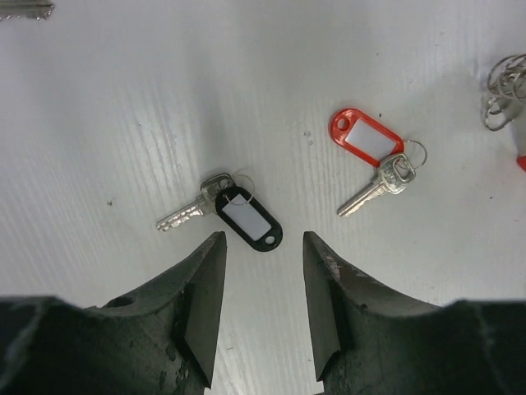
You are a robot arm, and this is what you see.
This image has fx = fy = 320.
If the wrist rolled 180 degrees so the camera is upside down, would the red-tagged key at (355, 131) show up to the right or left of the black-tagged key at (249, 218)?
A. left
B. right
A.
Which side of the red-tagged key at (355, 131), right or left in the image, would need padding to protect it from a sideways knock against the black-tagged key at (249, 218)?
A. right
B. left
B.
